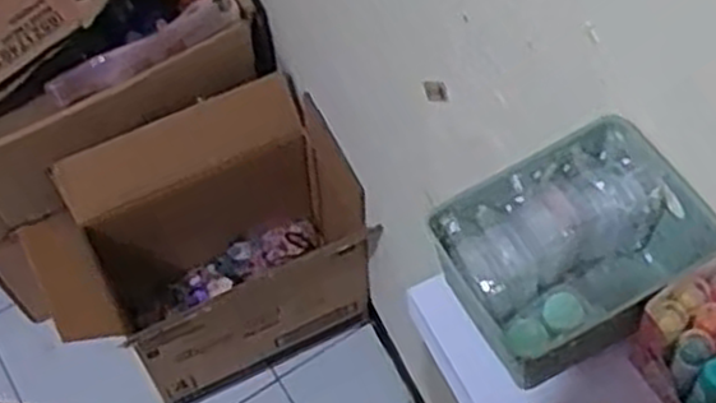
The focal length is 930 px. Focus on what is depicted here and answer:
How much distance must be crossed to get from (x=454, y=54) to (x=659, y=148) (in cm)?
116.3

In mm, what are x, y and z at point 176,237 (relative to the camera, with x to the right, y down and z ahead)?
(-302, 60, 1534)

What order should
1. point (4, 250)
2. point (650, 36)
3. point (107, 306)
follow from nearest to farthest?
point (650, 36) < point (4, 250) < point (107, 306)

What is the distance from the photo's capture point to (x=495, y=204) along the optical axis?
0.554 m

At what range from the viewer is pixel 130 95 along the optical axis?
1322 mm

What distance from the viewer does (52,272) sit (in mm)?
1498

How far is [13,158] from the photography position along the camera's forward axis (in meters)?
1.297

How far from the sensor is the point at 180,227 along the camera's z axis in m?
1.514

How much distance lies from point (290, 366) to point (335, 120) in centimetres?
47.3

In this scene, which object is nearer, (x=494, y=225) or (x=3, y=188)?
(x=494, y=225)

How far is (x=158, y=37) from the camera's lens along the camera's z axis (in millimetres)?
1266

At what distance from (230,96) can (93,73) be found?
21.5 cm

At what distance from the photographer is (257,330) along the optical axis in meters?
1.430

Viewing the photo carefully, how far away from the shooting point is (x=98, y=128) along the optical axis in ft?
4.373

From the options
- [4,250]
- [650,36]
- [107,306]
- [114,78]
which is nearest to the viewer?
[650,36]

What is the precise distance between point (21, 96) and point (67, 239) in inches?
9.86

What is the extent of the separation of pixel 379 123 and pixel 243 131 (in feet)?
1.292

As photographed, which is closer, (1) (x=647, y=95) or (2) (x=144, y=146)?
(1) (x=647, y=95)

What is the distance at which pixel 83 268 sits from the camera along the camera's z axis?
59.80 inches

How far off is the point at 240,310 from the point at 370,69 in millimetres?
597

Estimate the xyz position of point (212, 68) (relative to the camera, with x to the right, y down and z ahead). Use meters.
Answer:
(-0.218, -0.199, 1.372)

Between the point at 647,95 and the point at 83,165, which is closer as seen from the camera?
the point at 647,95

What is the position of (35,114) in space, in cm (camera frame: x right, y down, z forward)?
(-45.7, -12.4, 129.5)
